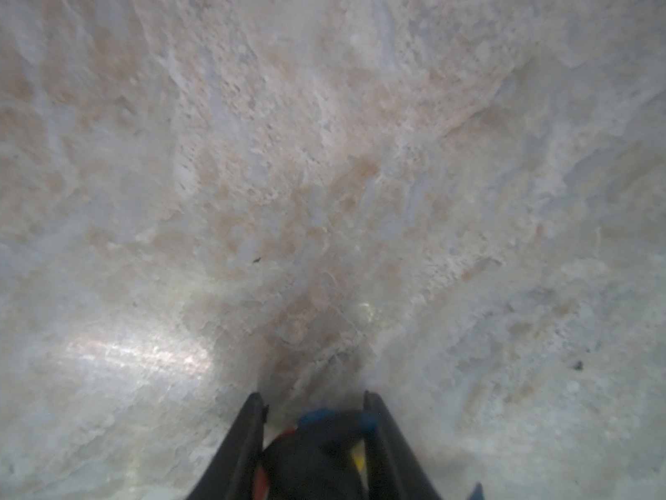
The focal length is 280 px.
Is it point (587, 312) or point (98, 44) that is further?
point (587, 312)

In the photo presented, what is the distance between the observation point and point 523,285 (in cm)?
10.5

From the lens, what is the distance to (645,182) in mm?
105

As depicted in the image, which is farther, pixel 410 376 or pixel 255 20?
pixel 410 376

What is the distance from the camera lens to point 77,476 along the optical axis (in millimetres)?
91

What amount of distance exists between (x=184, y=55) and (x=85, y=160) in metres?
0.04

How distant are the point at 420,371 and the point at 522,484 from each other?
0.07 m

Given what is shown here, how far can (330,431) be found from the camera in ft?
0.27

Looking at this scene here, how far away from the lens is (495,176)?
3.77 inches

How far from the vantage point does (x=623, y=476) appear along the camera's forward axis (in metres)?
0.13

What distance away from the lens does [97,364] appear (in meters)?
0.09

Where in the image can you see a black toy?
(316, 458)

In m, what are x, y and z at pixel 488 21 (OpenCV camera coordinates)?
(0.046, -0.064, 0.087)

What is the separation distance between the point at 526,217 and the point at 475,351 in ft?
0.16

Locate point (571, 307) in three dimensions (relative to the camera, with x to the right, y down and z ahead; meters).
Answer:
(0.088, 0.020, 0.109)

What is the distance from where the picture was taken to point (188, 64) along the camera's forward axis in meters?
0.08

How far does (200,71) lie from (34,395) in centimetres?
10.9
